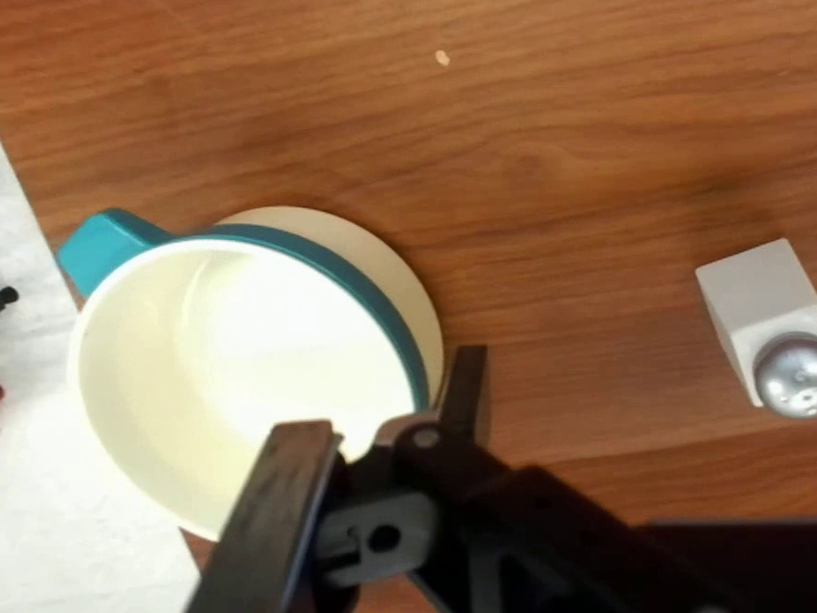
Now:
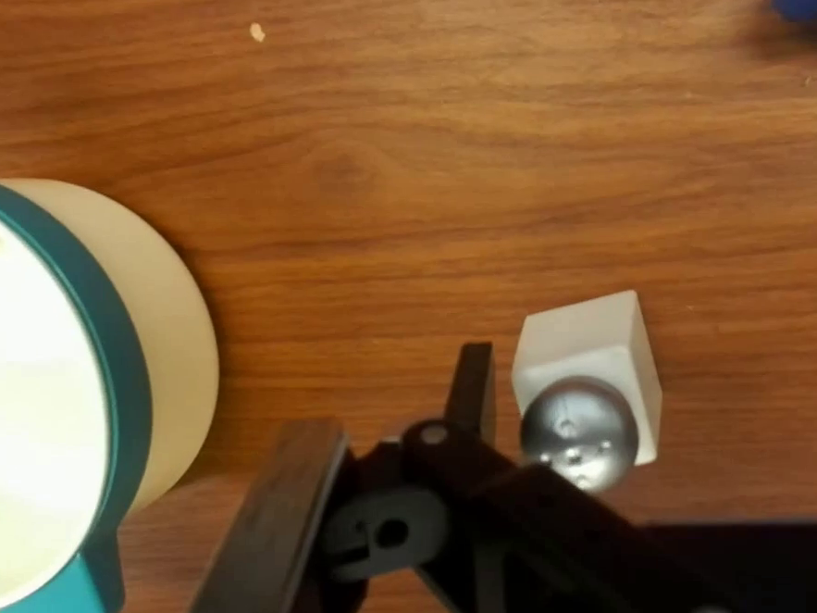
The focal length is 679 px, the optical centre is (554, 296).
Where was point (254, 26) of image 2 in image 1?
[439, 52]
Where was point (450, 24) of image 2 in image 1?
[613, 32]
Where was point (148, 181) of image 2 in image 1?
[358, 194]
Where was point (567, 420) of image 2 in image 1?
[800, 370]
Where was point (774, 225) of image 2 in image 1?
out of view
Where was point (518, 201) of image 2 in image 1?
[681, 176]
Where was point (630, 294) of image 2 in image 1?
[784, 242]
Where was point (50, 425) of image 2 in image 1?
[309, 396]
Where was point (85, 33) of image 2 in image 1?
[285, 75]
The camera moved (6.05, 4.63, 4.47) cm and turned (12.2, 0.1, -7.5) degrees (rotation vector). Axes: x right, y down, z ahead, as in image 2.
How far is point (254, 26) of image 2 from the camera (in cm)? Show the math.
Match in image 1: (439, 52)
Lens distortion: small
With the camera's turn undone = (439, 52) rotated by (-12.2, -0.1, 7.5) degrees = (466, 193)
Disparity in x = 466 − 254 = 212 px
Pixels from centre = 466 − 554 = -88 px
Depth = (focal length × move right − pixels from centre × move ahead) / disparity = (679 × 6.05 − (-88) × 4.47) / 212 = (4107.95 − (-393.36)) / 212 = 4501.31 / 212 = 21.2 cm
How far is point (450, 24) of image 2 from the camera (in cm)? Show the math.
Match in image 1: (613, 32)
Lens distortion: small
With the camera's turn undone = (613, 32) rotated by (-12.2, -0.1, 7.5) degrees = (632, 197)
Disparity in x = 632 − 450 = 182 px
Pixels from centre = 632 − 554 = 78 px
Depth = (focal length × move right − pixels from centre × move ahead) / disparity = (679 × 6.05 − 78 × 4.47) / 182 = (4107.95 − 348.66) / 182 = 3759.29 / 182 = 20.7 cm
